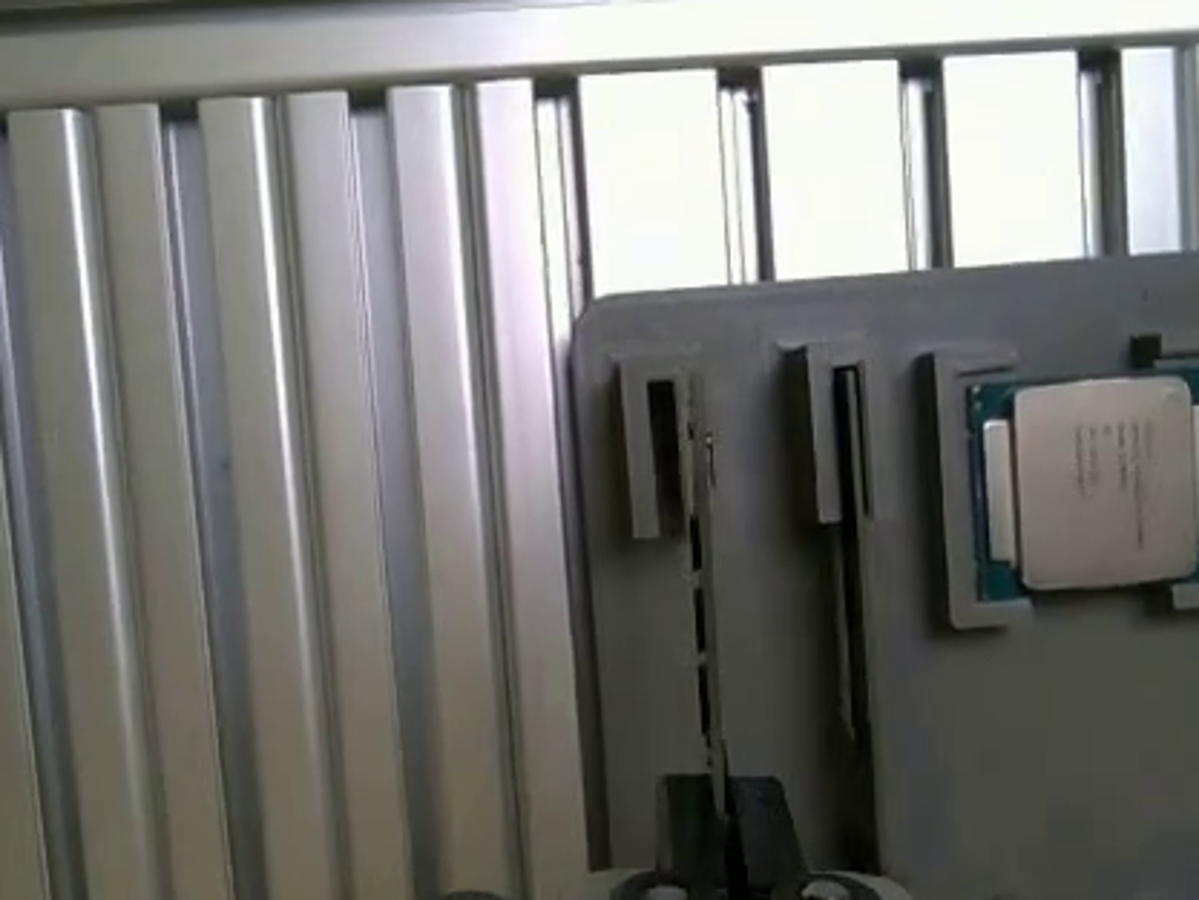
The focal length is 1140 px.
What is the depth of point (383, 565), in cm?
24.7
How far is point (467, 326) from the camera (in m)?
0.245
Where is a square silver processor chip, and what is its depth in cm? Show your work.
Position in the image: (1108, 490)
Edge pixels: (1102, 381), (1112, 585)
Size in pixels = sqrt((1112 - 1102)**2 + (585 - 381)**2) = 204 px
True size ~ 4.2 cm
Distance = focal length * true size / size in pixels = 1140 * 4.2 / 204 = 23.5 cm
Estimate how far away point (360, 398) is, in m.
0.245
